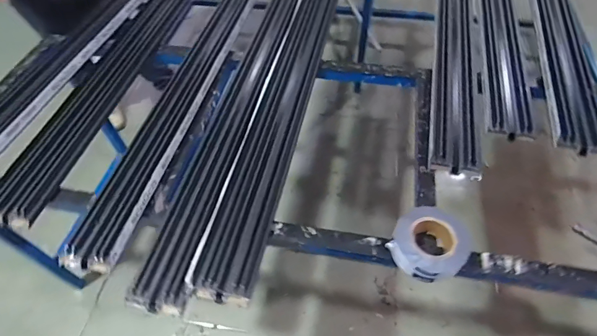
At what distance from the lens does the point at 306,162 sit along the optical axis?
188.6 centimetres

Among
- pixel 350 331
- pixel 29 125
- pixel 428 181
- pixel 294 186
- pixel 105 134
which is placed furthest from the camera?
pixel 294 186

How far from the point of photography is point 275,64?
1137 mm

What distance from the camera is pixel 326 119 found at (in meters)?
2.259

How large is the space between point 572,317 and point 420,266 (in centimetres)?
135.9

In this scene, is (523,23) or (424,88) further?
(523,23)

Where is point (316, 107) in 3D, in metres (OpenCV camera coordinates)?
(0.105, -0.358, 2.213)

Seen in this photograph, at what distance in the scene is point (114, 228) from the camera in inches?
31.61

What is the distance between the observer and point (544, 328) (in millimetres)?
1501

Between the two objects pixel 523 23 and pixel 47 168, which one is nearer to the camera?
pixel 47 168

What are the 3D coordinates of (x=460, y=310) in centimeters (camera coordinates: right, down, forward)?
(66.0, 58.2, 152.3)

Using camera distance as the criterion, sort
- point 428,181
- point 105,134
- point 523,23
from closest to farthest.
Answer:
point 428,181, point 523,23, point 105,134

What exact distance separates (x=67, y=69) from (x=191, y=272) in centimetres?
83.3

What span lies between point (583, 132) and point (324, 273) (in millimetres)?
1088

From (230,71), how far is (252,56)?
8.9cm

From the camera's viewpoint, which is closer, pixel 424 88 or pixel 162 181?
pixel 162 181

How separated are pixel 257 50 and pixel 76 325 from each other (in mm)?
1320

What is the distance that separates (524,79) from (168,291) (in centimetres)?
108.3

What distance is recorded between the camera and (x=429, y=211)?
2.557ft

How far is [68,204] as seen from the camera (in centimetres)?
90.5

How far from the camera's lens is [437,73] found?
1.072 m

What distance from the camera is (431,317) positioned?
1487mm

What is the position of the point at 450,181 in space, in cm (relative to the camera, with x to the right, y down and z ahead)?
(76.4, 7.0, 187.8)
